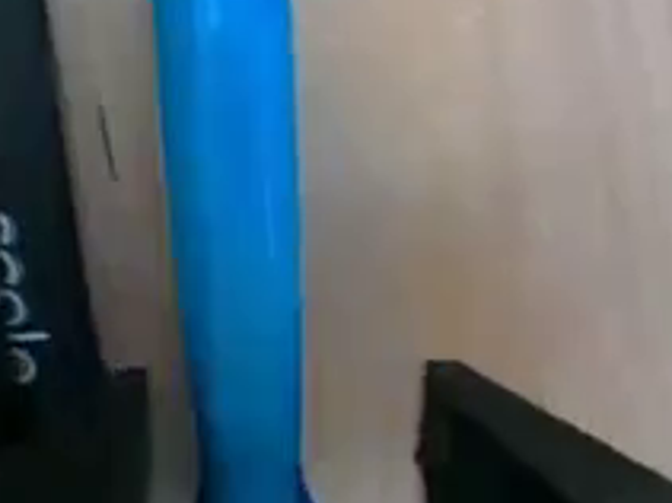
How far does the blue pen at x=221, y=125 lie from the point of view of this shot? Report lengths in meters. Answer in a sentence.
The camera sees the blue pen at x=221, y=125 at a depth of 0.099 m.
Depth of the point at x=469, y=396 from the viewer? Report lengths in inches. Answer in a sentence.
The distance from the camera to the point at x=469, y=396 is 3.9 in.
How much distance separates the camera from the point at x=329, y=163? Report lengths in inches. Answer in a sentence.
Seen from the camera, the point at x=329, y=163 lies at a depth of 4.6 in.
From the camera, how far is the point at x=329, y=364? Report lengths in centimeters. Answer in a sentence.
The camera sees the point at x=329, y=364 at a depth of 12.1 cm.
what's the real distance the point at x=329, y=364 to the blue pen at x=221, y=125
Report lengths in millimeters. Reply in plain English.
Straight-line distance, the point at x=329, y=364 to the blue pen at x=221, y=125: 35 mm.
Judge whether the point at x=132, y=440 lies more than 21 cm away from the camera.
No.
